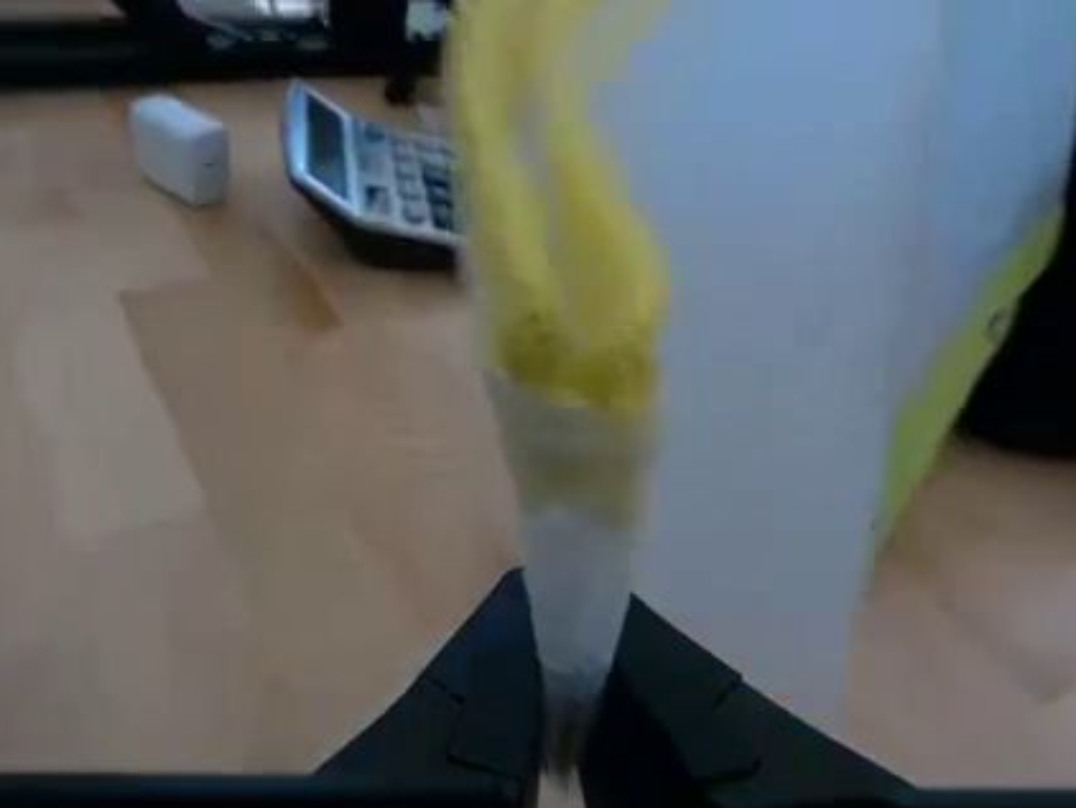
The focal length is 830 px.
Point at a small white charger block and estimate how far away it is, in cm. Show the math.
Location: (179, 138)
Edges: (179, 100), (179, 197)
Span in pixels = 197 - 100 = 97 px
Real span ≈ 4.7 cm
Distance = focal length * real span / span in pixels = 830 * 4.7 / 97 = 40.2 cm
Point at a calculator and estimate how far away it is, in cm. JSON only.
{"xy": [373, 174], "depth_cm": 41.3}
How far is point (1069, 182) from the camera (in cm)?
32.0
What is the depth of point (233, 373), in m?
0.329
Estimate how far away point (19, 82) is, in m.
0.493
